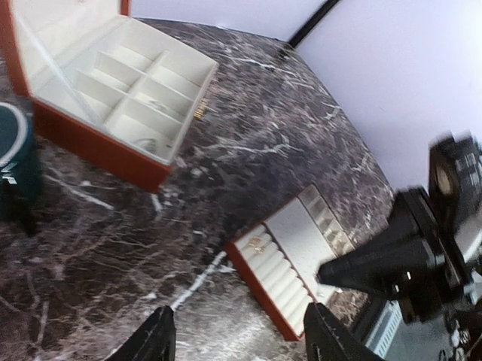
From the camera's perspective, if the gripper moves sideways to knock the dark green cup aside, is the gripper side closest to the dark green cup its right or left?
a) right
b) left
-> b
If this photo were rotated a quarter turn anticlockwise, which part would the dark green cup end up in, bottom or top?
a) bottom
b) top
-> a
